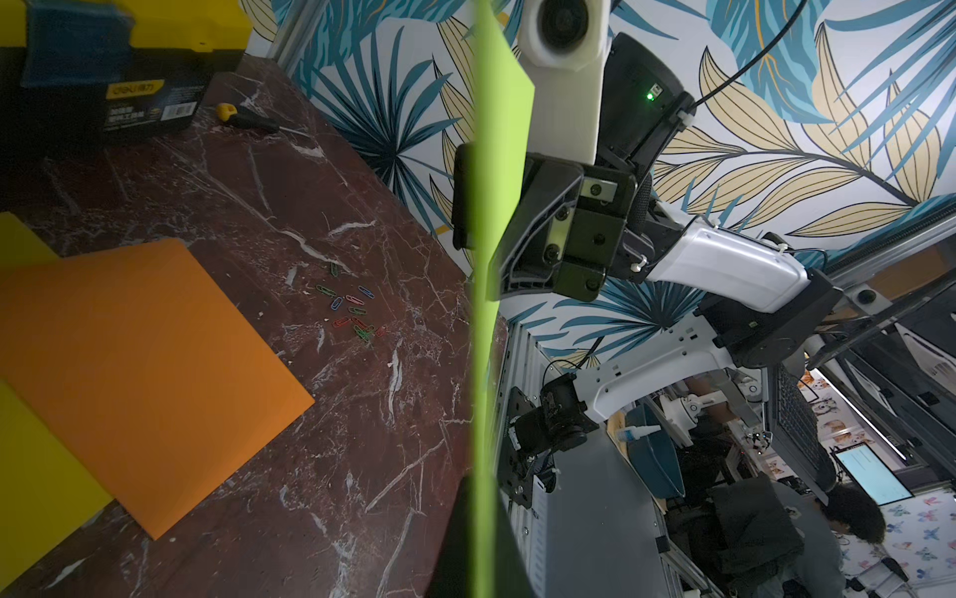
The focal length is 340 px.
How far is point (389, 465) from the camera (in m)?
0.39
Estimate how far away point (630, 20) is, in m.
0.55
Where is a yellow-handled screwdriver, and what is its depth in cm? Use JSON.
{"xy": [237, 117], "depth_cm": 47.1}
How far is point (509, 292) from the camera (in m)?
0.16
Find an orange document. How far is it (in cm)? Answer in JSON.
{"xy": [141, 366], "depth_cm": 27.0}
